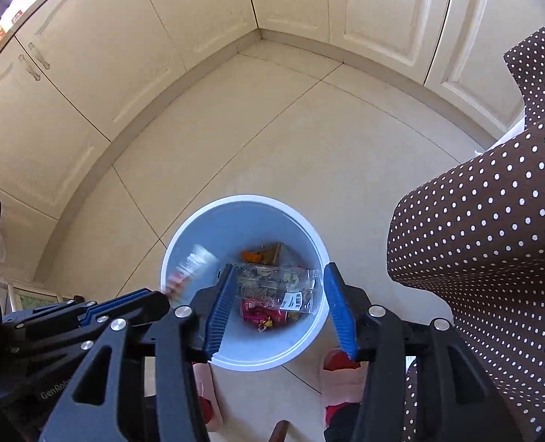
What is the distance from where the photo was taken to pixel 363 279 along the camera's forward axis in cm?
49.2

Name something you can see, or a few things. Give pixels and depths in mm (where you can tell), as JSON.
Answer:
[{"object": "red-and-white snack wrapper", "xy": [185, 275]}, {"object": "light blue trash bin", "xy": [242, 213], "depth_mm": 342}, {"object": "brown polka-dot cloth", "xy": [499, 242]}, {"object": "clear plastic bag", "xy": [275, 283]}, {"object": "wooden stick", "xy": [275, 441]}]

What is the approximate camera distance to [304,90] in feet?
2.307

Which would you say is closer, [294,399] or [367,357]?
[367,357]

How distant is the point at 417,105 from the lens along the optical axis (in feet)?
2.017

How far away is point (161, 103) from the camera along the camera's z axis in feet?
2.473

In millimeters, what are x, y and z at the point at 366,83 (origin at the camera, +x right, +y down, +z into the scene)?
(344, -509, 677)

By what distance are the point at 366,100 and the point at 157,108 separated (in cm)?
80.1

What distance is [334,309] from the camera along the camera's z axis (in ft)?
0.317

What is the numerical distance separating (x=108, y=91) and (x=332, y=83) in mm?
813

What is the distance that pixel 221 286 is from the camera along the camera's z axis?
0.095 m

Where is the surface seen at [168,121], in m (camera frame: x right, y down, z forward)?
(-0.411, -0.386, 0.766)

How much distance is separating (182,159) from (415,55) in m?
0.841

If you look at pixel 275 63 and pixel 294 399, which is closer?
pixel 294 399

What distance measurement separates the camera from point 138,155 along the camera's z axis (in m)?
0.741

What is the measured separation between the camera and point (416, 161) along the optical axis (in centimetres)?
55.7

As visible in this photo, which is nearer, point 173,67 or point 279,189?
point 279,189

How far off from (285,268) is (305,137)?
0.393 m
